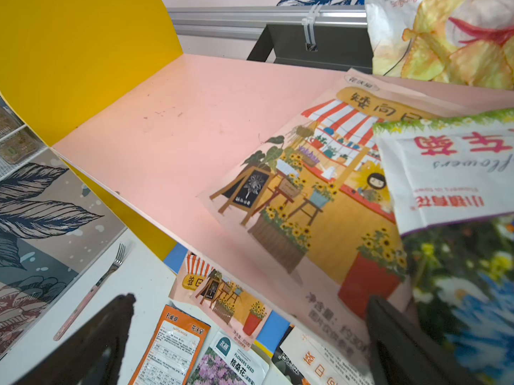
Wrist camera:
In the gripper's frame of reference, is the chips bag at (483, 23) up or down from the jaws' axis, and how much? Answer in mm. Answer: Up: 100 millimetres
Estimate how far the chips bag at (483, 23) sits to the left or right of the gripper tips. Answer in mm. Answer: Right: 170 millimetres
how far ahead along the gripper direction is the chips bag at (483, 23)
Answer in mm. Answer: 136 millimetres
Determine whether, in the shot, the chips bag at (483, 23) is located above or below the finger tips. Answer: Above
